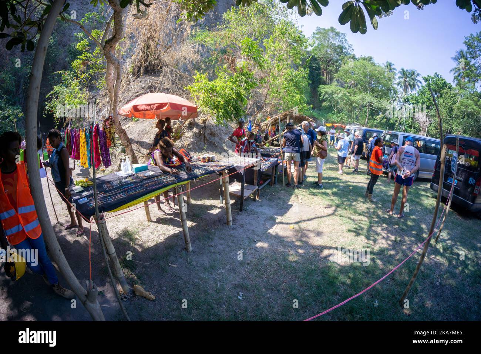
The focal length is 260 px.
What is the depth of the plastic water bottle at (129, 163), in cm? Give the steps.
Endpoints: (126, 156), (129, 171)
Real size ≈ 30.1 cm
Size in pixels = √((129 - 126)² + (171 - 156)²) = 15 px
Depth = focal length · real size / size in pixels = 260 · 30.1 / 15 = 521.7 cm
